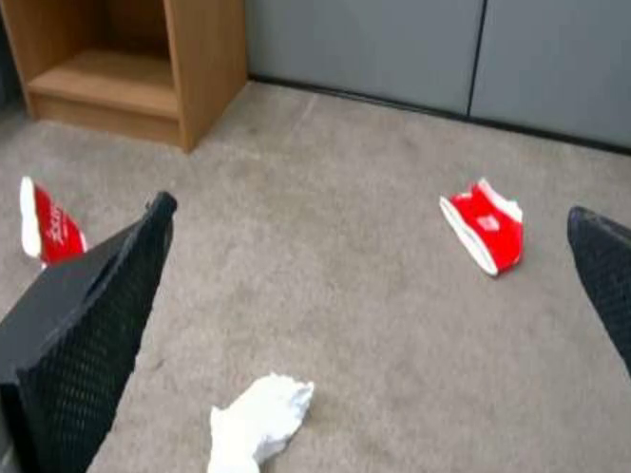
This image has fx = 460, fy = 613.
The camera sees the spot at (71,62) at a depth of 1.097m.
The distance from the camera to the spot at (487,58) comes out to 0.985m.
In this image, the depth of the spot at (321,230) is roughly 0.800m.
From where the picture was taken, the spot at (339,275) is about 0.723m away.
The spot at (321,230) lies at a distance from the spot at (589,91) of about 0.622m.
Weighing the spot at (344,16) against the spot at (565,389) for camera distance, the nearer is the spot at (565,389).
Seen from the camera, the spot at (589,91) lies at a depth of 0.938m.
